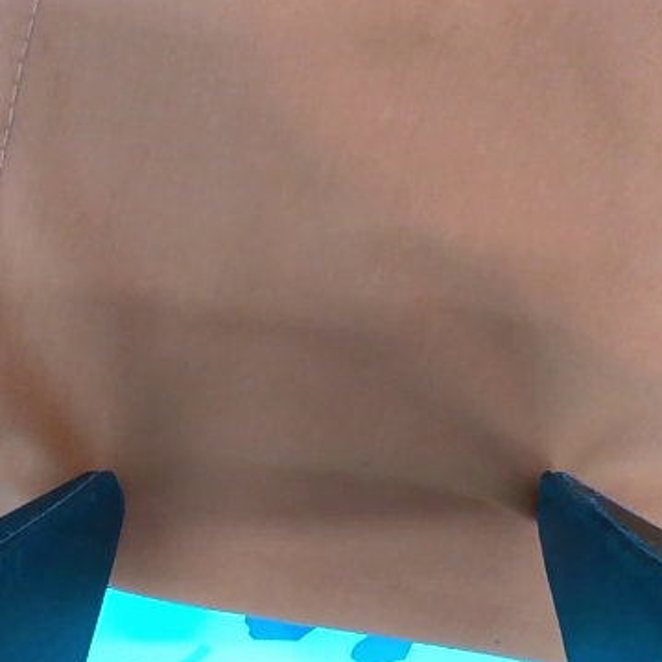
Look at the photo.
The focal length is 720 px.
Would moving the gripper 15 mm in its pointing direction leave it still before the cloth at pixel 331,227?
Yes.
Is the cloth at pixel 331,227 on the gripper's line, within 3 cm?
No.
